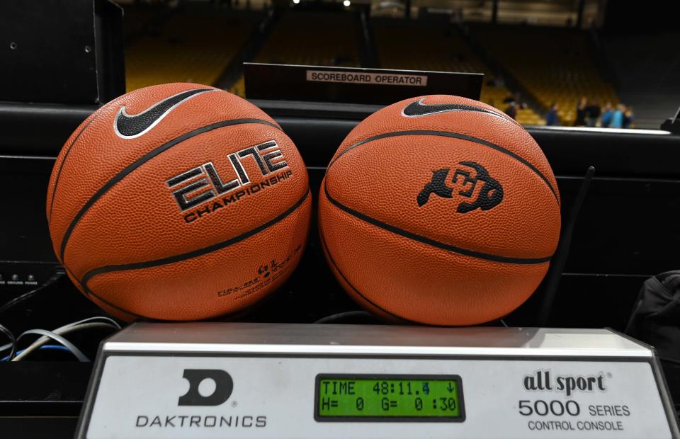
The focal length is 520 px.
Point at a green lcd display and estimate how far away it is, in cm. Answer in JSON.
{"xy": [388, 398], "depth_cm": 41.5}
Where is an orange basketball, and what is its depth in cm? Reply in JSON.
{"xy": [178, 204], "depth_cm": 44.5}
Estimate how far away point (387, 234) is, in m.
0.465
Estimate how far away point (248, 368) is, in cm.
42.1
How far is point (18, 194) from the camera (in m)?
0.604
